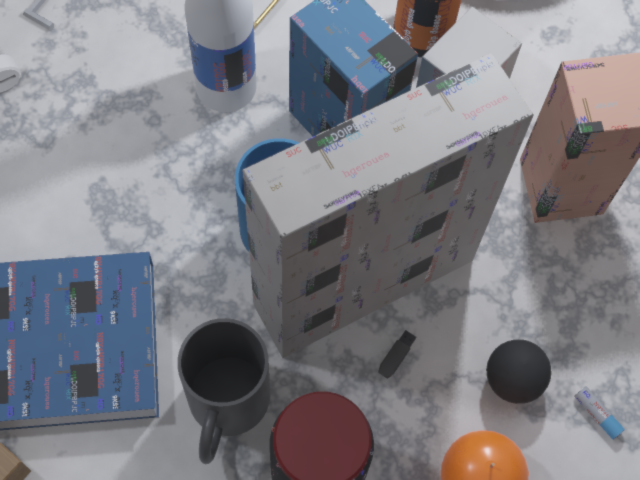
What is the distance between the box at <380, 202> and the USB stick at <396, 355>, measured point to point?
1. 53.8 centimetres
2. 12.6 centimetres
3. 26.0 centimetres
Answer: 3
Report the depth value at the USB stick at <396, 355>.
1. 102.9 centimetres
2. 201.6 centimetres
Answer: 1
Find the distance between the mug at <224, 376> and the spot at <549, 103>.
1. 18.1 centimetres
2. 76.3 centimetres
3. 8.8 centimetres
4. 37.1 centimetres
Answer: 4
Give me the depth of the mug at <224, 376>.
1. 102.1 centimetres
2. 48.1 centimetres
3. 216.5 centimetres
4. 459.1 centimetres
Answer: 1
